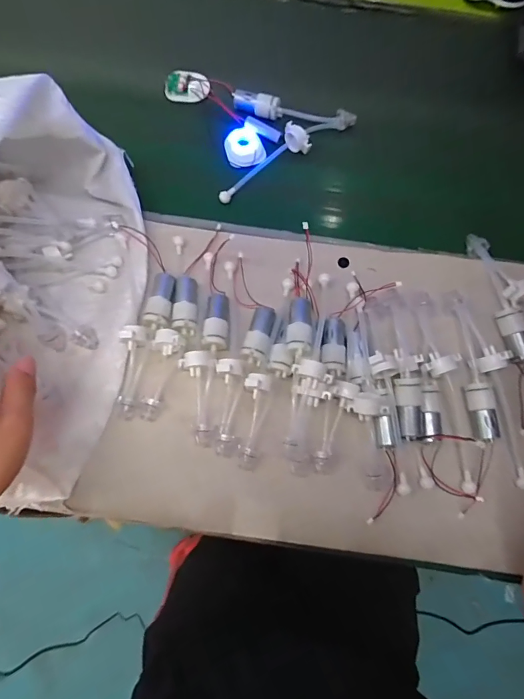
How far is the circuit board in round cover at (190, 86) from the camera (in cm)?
54.8
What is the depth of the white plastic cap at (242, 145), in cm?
51.9
